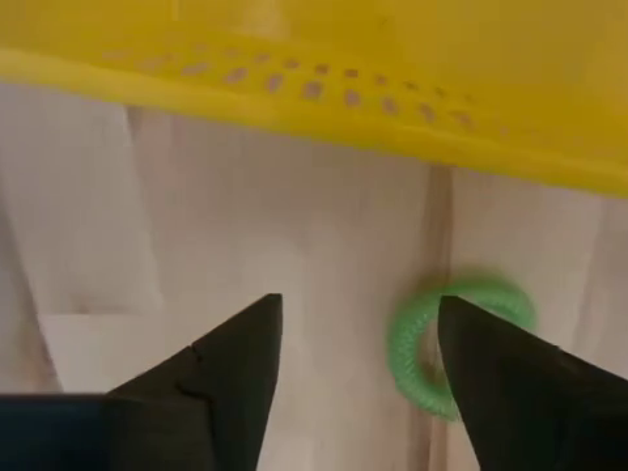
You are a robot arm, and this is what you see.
Which is farther from the spot the photo was taken from, the spot at pixel [338, 245] or the spot at pixel [513, 403]?
Answer: The spot at pixel [338, 245]
Okay, the spot at pixel [241, 297] versus the spot at pixel [304, 122]: which one's closer to the camera?
Answer: The spot at pixel [304, 122]
Depth estimate for the spot at pixel [500, 433], please.
Answer: 74 millimeters
